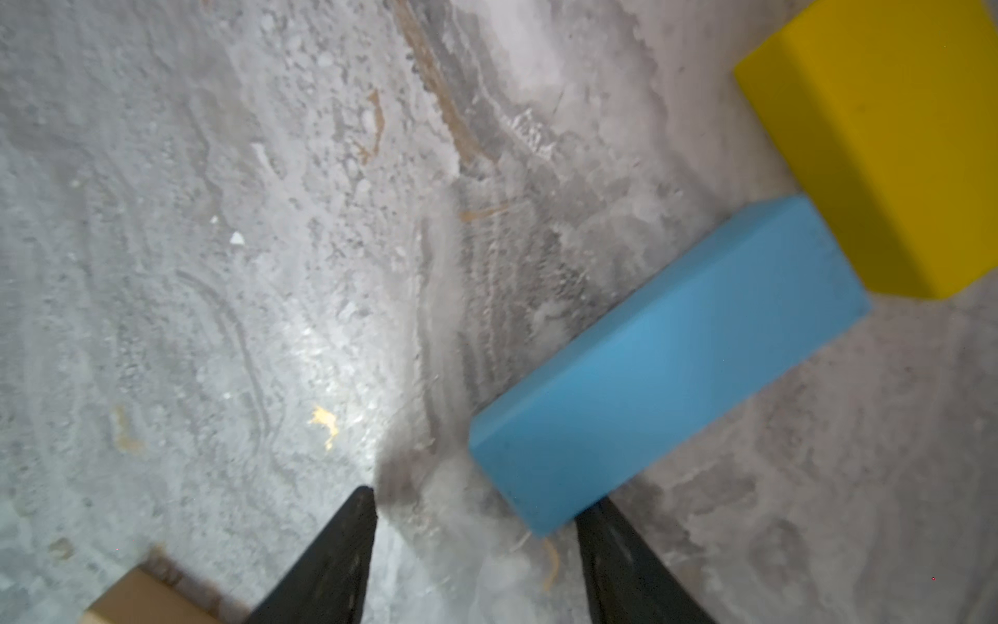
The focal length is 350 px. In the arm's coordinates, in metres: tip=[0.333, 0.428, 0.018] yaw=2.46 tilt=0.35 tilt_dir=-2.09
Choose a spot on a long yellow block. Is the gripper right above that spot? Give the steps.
Long yellow block: pixel (871, 85)
Spot straight below the gripper: (481, 501)
Gap right in the picture ≈ 0.074 m
Gap up in the picture ≈ 0.092 m
Picture right, in the arm's axes = (cos(yaw), sin(yaw)) = (cos(2.46), sin(2.46)) = (-0.777, 0.630)
Picture up, in the arm's axes = (-sin(yaw), cos(yaw)) = (-0.630, -0.777)
Move = gap right × picture right + gap up × picture up = 0.074 × (-0.777, 0.630) + 0.092 × (-0.630, -0.777) = (-0.115, -0.025) m
Target = tip + move = (0.333, 0.428) + (-0.115, -0.025) = (0.218, 0.403) m
Distance to move = √((-0.115)² + (-0.025)²) = 0.118 m
Lined up (within 0.02 m)? 0.118 ≥ 0.02, so no
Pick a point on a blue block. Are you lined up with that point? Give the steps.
Blue block: pixel (760, 295)
Spot straight below the gripper: (481, 501)
Gap right in the picture ≈ 0.058 m
Gap up in the picture ≈ 0.056 m
Picture right, in the arm's axes = (cos(yaw), sin(yaw)) = (cos(2.46), sin(2.46)) = (-0.777, 0.630)
Picture up, in the arm's axes = (-sin(yaw), cos(yaw)) = (-0.630, -0.777)
Move = gap right × picture right + gap up × picture up = 0.058 × (-0.777, 0.630) + 0.056 × (-0.630, -0.777) = (-0.080, -0.007) m
Target = tip + move = (0.333, 0.428) + (-0.080, -0.007) = (0.253, 0.421) m
Distance to move = √((-0.080)² + (-0.007)²) = 0.080 m
Lined up (within 0.02 m)? 0.080 ≥ 0.02, so no
